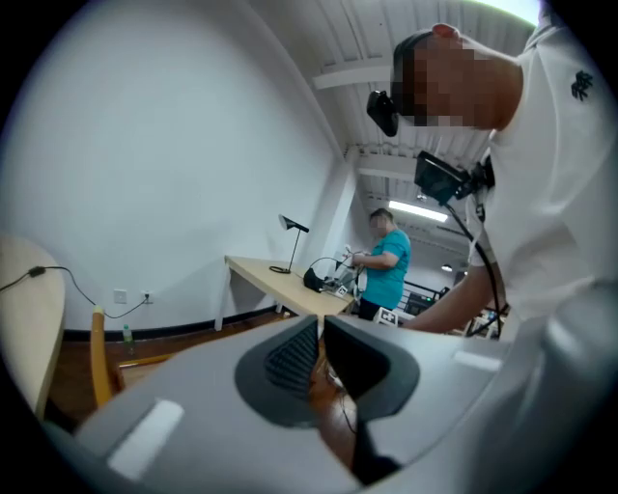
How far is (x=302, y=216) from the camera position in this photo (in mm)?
1812

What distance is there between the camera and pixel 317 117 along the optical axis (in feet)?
4.635

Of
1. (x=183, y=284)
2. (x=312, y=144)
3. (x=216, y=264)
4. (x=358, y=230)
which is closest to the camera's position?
(x=183, y=284)

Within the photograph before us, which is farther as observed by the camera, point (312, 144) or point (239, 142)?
point (312, 144)

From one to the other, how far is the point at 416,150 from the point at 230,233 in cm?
263.7

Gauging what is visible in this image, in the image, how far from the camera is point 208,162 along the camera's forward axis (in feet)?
2.507

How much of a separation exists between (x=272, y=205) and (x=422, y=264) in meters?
5.373

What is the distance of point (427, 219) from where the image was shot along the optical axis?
348.7 cm

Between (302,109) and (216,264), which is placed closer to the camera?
(216,264)

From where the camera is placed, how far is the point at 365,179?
3.204 meters

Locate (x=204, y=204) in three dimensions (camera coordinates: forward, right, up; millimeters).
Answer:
(832, -725, 263)

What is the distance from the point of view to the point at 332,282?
3.641 ft

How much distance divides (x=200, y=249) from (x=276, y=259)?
83.3 centimetres

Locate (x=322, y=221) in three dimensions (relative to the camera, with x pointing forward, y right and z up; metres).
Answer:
(2.123, 0.145, 0.321)

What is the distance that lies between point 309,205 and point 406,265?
132.2cm

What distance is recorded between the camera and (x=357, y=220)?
154.27 inches

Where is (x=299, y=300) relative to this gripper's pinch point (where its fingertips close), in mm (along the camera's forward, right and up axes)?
(650, -75, -260)

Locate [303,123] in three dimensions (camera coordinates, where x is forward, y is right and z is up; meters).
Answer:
(1.329, -0.093, 1.319)

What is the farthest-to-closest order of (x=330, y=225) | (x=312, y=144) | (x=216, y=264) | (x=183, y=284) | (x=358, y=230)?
(x=358, y=230) > (x=330, y=225) > (x=312, y=144) > (x=216, y=264) > (x=183, y=284)

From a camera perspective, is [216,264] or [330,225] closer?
[216,264]

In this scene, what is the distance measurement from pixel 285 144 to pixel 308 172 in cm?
48.1

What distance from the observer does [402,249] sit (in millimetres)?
1014

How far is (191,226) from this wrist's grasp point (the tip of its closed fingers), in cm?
106.7

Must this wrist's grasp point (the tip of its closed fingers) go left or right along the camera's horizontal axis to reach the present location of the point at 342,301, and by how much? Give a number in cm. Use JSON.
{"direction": "right", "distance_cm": 20.2}

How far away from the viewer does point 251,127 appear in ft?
2.993

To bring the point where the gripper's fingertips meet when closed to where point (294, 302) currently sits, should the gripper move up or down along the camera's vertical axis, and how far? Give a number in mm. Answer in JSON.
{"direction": "down", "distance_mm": 255}

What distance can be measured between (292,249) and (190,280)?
115.3cm
